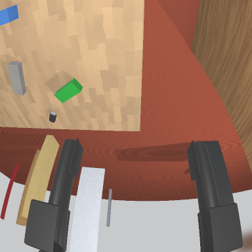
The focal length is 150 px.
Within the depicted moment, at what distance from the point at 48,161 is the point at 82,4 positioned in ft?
5.879

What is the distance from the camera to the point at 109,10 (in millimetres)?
201

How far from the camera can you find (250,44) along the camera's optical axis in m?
0.308

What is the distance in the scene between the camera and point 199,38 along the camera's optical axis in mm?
714

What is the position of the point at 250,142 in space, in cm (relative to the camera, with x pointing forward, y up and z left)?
(35.1, -5.2, -37.6)

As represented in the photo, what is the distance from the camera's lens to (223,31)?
45.2cm

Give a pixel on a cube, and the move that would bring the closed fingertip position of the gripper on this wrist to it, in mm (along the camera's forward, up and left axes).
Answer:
(8,16), offset (45, 214, 227)

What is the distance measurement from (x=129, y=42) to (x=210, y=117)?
1384mm

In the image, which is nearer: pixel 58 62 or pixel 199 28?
pixel 58 62

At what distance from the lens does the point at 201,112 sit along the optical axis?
51.32 inches

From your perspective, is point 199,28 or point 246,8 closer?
point 246,8

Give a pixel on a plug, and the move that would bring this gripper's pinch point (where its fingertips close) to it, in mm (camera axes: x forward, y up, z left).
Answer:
(52, 117), offset (281, 41, 218)

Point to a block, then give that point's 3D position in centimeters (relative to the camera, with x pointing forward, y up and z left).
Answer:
(68,90), at (31.8, 7.8, 12.9)

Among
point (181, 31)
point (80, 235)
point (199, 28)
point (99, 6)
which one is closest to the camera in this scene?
point (99, 6)

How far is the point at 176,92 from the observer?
1166 millimetres

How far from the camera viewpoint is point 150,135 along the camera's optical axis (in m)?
1.634

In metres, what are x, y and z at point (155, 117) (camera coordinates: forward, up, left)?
(1.409, 0.083, -0.280)

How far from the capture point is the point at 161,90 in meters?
1.172

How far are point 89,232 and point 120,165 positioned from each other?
112.5cm

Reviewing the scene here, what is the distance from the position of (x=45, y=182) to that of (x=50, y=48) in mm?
1712
